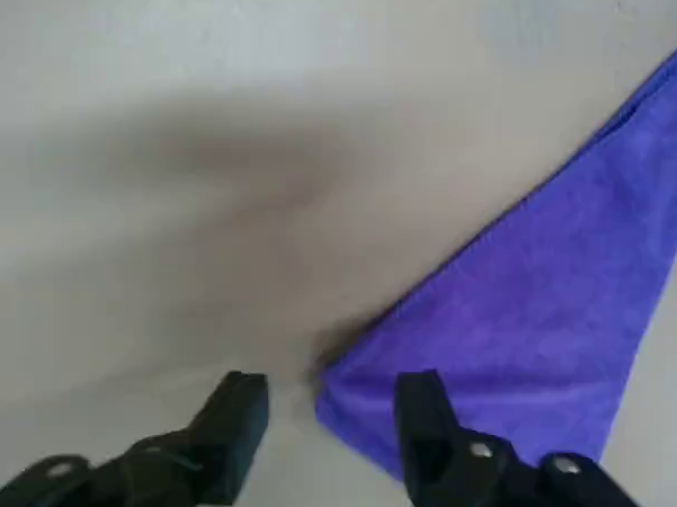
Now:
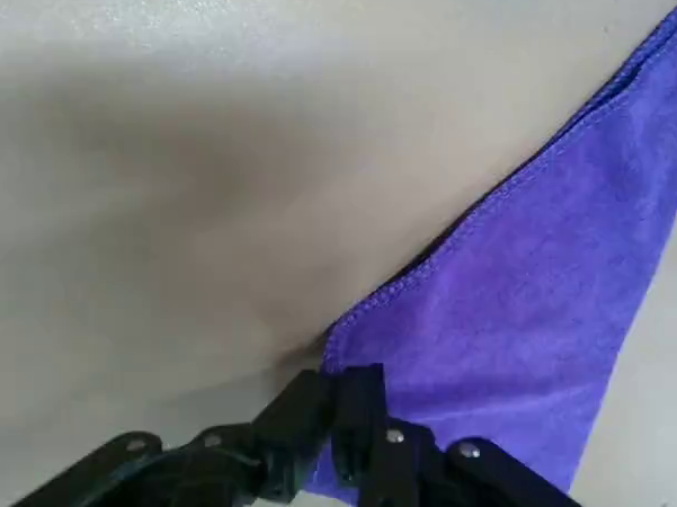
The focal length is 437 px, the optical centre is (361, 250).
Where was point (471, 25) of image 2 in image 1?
[492, 75]
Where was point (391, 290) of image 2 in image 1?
[424, 287]
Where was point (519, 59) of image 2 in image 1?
[533, 100]
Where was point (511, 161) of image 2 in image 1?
[528, 183]
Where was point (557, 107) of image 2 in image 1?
[567, 138]
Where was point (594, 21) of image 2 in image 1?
[598, 68]
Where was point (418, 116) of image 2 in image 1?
[448, 146]
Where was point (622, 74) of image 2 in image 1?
[624, 111]
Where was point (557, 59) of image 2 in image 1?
[566, 99]
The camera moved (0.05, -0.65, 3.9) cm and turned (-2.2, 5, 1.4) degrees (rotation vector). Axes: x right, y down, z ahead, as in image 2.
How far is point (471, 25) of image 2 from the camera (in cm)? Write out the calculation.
Match in image 1: (492, 75)
Lens distortion: small
Corrected for the turn = (492, 75) rotated by (2.2, -5, -1.4) degrees = (449, 57)
Disparity in y = 57 - 25 = 32 px
Pixels from centre = 57 - 250 = -193 px
Depth = (focal length · move down - pixels from centre · move ahead) / disparity = (437 · (-0.65) - (-193) · 3.9) / 32 = (-284.05 - (-752.7)) / 32 = 468.65 / 32 = 14.6 cm
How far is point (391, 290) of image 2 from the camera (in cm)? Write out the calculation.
Match in image 1: (424, 287)
Lens distortion: small
Corrected for the turn = (424, 287) rotated by (2.2, -5, -1.4) degrees = (386, 269)
Disparity in y = 269 - 290 = -21 px
Pixels from centre = 269 - 250 = 19 px
Depth = (focal length · move down - pixels from centre · move ahead) / disparity = (437 · (-0.65) - 19 · 3.9) / (-21) = (-284.05 - 74.1) / (-21) = -358.15 / (-21) = 17.1 cm
